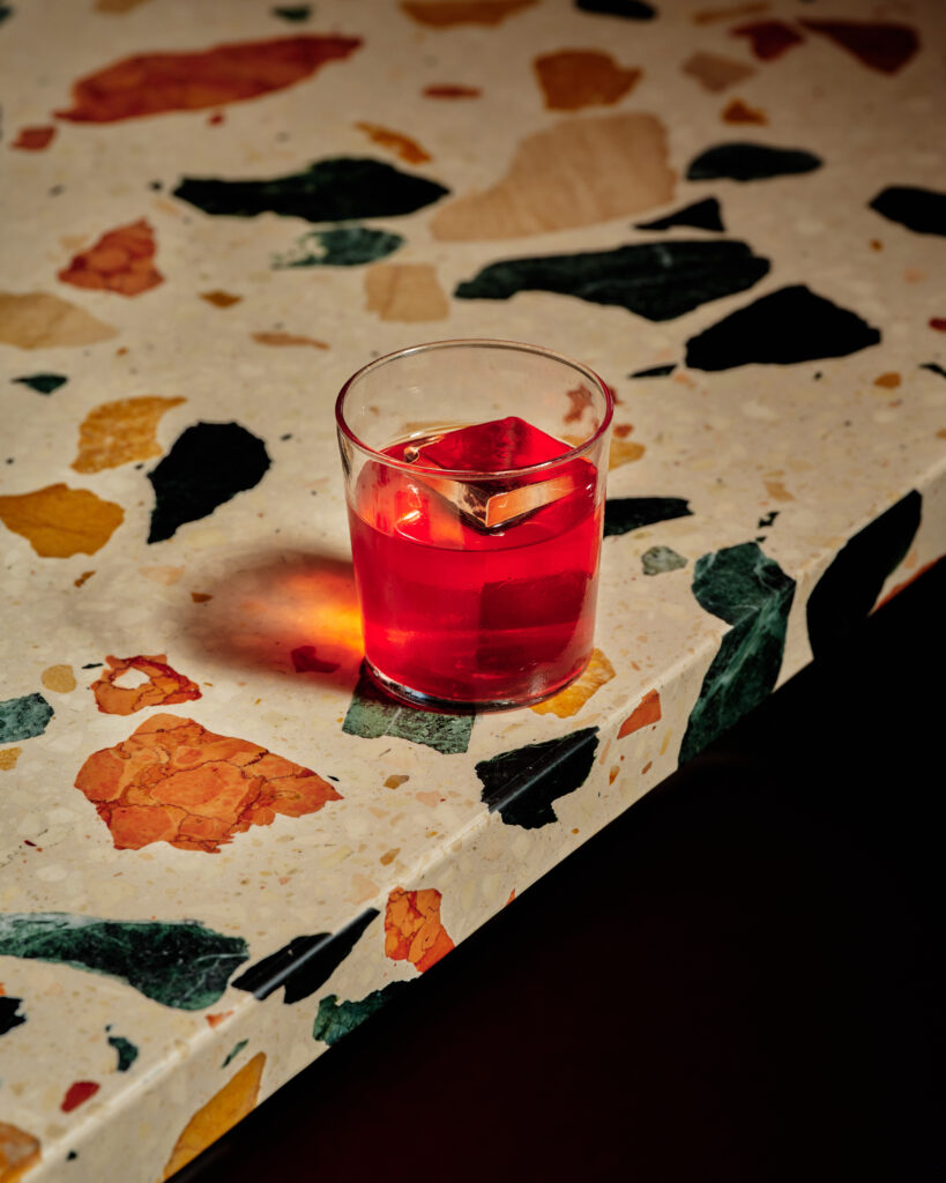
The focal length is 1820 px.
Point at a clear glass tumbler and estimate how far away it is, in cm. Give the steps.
Location: (475, 518)
Opposite edges: (475, 340), (478, 705)
Size in pixels = sqrt((478 - 475)^2 + (705 - 340)^2) = 365 px
True size ≈ 9.2 cm
Distance from the camera = focal length * true size / size in pixels = 1820 * 9.2 / 365 = 45.9 cm
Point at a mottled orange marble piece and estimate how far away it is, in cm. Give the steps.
Location: (200, 77)
Opposite edges: (56, 112), (360, 42)
Size in pixels = sqrt((360 - 56)^2 + (112 - 42)^2) = 312 px
True size ≈ 14.2 cm
Distance from the camera = focal length * true size / size in pixels = 1820 * 14.2 / 312 = 82.8 cm
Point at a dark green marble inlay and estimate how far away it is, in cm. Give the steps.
Location: (630, 277)
Opposite edges: (459, 284), (766, 269)
Size in pixels = sqrt((766 - 459)^2 + (284 - 269)^2) = 307 px
True size ≈ 11.2 cm
Distance from the camera = focal length * true size / size in pixels = 1820 * 11.2 / 307 = 66.4 cm
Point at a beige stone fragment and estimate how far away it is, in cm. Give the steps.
Location: (567, 181)
Opposite edges: (433, 229), (664, 146)
Size in pixels = sqrt((664 - 433)^2 + (229 - 146)^2) = 245 px
True size ≈ 9.9 cm
Distance from the camera = focal length * true size / size in pixels = 1820 * 9.9 / 245 = 73.5 cm
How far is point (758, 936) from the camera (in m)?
0.585
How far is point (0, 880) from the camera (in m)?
0.429
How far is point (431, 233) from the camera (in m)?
0.692
